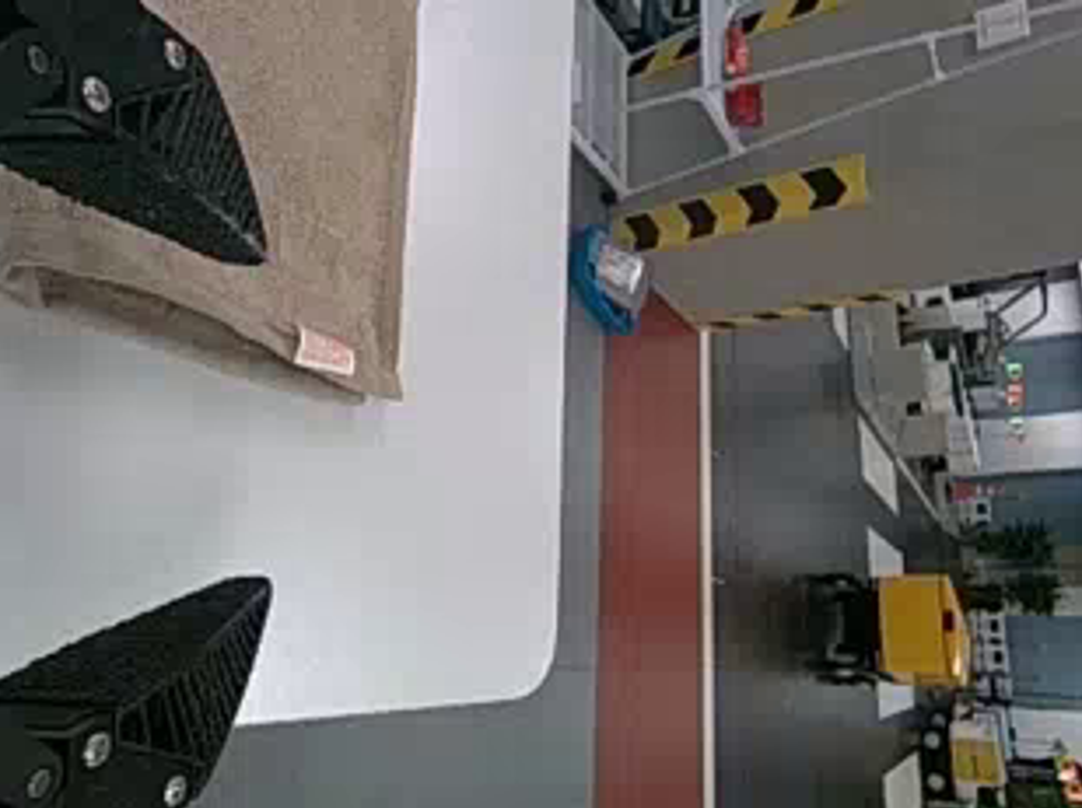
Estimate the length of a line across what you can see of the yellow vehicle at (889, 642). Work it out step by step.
Physical size ≈ 54.1 cm
Opposite edges: (889, 578), (889, 680)
Apparent size = 680 − 578 = 102 px
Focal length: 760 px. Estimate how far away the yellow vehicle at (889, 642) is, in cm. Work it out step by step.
Distance = focal length × physical size / apparent size = 760 × 54.1 / 102 = 403.1 cm
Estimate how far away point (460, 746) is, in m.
1.58
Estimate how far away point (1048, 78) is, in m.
1.86
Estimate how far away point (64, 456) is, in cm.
23.4
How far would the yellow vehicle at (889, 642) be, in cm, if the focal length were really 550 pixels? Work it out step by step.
Distance = focal length × physical size / apparent size = 550 × 54.1 / 102 = 291.7 cm
